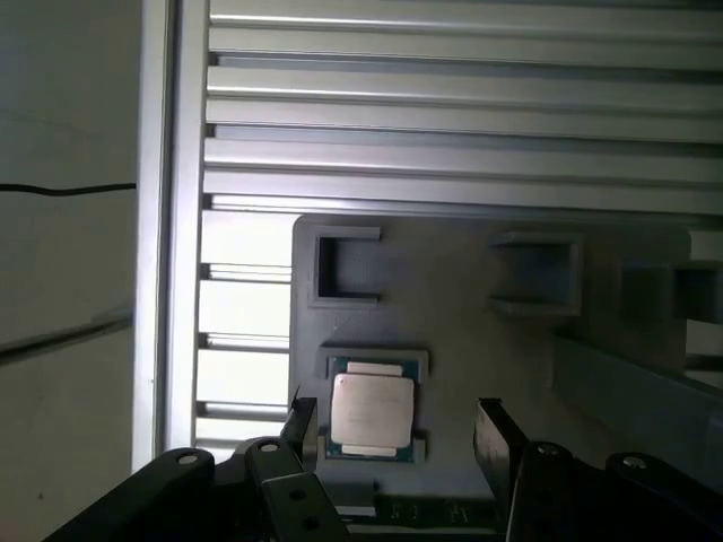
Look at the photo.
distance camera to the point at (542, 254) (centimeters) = 23.5
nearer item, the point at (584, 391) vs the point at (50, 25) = point at (584, 391)
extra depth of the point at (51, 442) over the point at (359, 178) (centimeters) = 86.0
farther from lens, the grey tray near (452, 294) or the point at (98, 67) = point at (98, 67)
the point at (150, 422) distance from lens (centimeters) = 25.5
